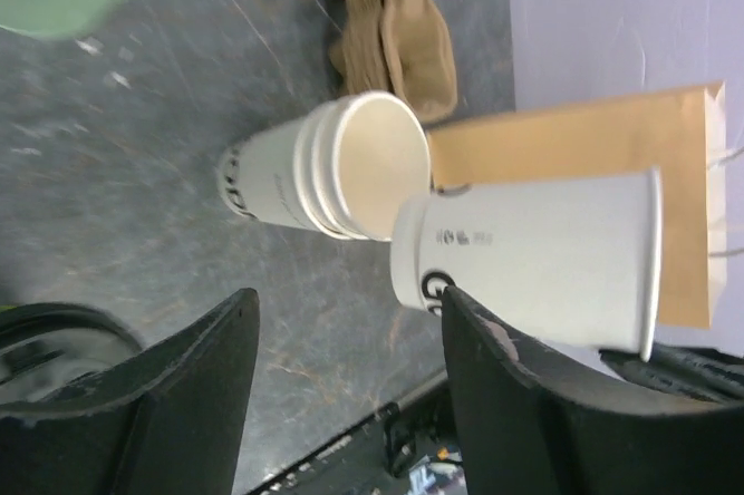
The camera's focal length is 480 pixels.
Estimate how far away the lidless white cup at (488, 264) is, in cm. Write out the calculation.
Actual size ≈ 11.1 cm
Edge pixels: (392, 264), (659, 264)
Size in pixels = 659 − 392 = 267 px
Distance from the camera = focal length × actual size / size in pixels = 480 × 11.1 / 267 = 20.0 cm
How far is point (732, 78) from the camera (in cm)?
58.5
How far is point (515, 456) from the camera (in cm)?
7.9
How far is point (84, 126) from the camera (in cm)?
30.0
